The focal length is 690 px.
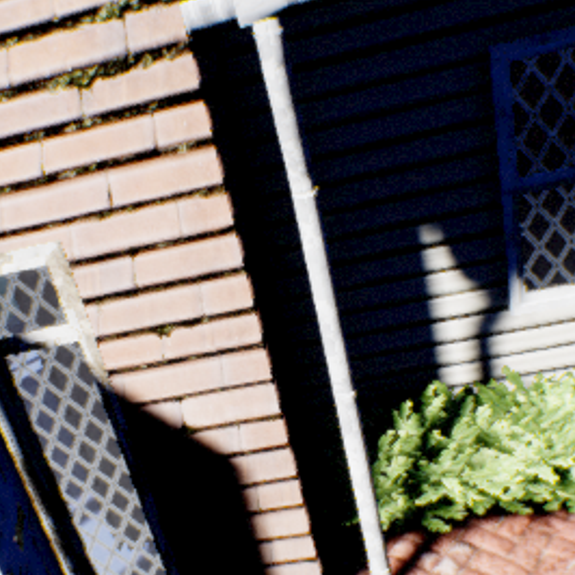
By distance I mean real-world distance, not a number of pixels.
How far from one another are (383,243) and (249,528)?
1909 millimetres

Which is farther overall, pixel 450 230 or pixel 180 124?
pixel 450 230

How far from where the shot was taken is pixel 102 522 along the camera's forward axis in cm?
488

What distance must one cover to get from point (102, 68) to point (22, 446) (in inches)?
77.7

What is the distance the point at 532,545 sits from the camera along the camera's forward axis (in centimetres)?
406

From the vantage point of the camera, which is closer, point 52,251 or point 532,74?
point 52,251

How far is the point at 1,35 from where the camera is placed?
294cm

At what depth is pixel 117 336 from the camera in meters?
3.37

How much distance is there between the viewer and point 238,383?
11.3ft

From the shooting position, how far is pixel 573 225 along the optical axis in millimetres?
4711

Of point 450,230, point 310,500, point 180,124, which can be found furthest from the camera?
point 450,230

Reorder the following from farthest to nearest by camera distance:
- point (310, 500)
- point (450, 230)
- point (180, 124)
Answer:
point (450, 230) → point (310, 500) → point (180, 124)

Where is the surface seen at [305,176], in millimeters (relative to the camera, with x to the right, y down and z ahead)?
(72, -466, 3108)

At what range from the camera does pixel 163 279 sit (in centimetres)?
327

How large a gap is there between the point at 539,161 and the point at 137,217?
2.70m

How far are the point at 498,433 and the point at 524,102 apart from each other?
2042 mm

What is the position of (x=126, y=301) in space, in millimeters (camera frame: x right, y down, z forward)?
(-783, 85, 3310)

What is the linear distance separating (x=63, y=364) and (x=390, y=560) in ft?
7.63

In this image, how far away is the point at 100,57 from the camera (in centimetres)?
296

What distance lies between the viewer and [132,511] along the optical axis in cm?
422

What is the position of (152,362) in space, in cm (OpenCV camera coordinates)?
(-68, 39, 341)

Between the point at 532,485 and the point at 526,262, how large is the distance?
1511 millimetres

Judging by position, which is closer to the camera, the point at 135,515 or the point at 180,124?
the point at 180,124
